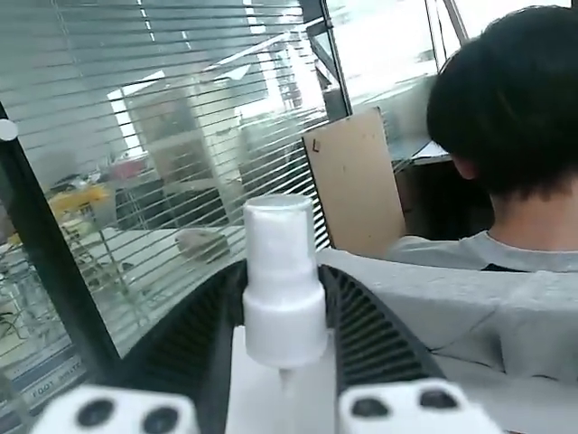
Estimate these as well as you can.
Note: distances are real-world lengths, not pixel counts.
Input: How far is pixel (x=423, y=362) from pixel (x=162, y=405)?
Output: 5.4 centimeters
Input: How far is pixel (x=172, y=79) to pixel (x=511, y=182)?
Output: 66.5 centimeters
Input: Not the pixel distance, the real one: how far is pixel (x=275, y=325) from pixel (x=500, y=382)?
Output: 44.2 centimeters
Input: Could you estimate how far pixel (x=423, y=362) is from the camera?
Output: 8.8 centimeters
Input: Is pixel (x=172, y=79) or is pixel (x=525, y=212) the farther one from the camera?
Output: pixel (x=172, y=79)
Input: Camera-wise, pixel (x=275, y=325) or pixel (x=511, y=182), which is closer?
Output: pixel (x=275, y=325)
Input: Which lies at a shorter distance from the camera: pixel (x=500, y=382) or pixel (x=162, y=405)?
Output: pixel (x=162, y=405)
